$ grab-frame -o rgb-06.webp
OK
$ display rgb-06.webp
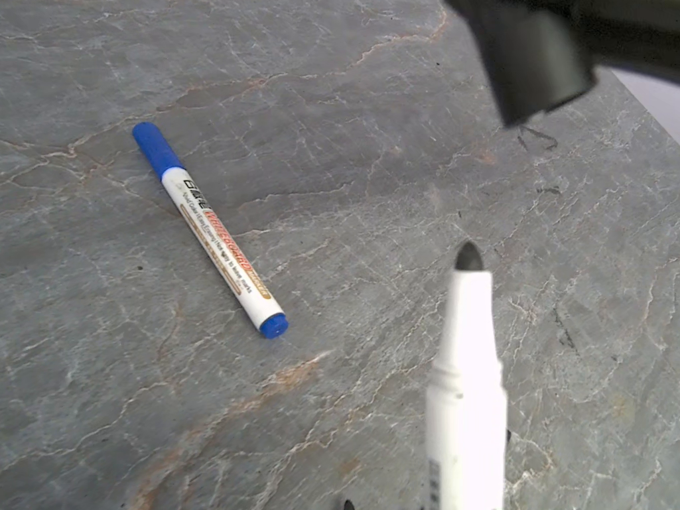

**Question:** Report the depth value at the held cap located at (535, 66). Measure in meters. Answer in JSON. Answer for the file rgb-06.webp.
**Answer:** {"result_m": 0.054}

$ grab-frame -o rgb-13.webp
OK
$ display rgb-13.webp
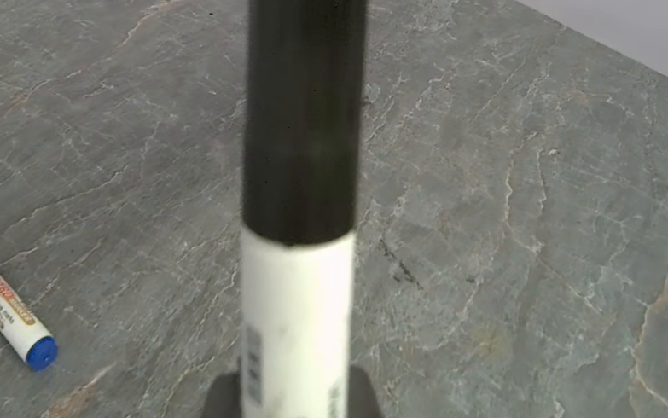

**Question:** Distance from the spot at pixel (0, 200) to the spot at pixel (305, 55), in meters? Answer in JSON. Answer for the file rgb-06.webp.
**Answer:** {"result_m": 0.219}

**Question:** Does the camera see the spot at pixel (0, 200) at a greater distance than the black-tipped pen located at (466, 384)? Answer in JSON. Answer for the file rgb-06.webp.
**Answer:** {"result": true}

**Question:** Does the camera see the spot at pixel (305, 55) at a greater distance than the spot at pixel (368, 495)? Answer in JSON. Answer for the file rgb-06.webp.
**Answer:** {"result": true}

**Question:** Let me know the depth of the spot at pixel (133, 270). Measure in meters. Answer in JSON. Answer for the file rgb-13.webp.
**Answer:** {"result_m": 0.306}

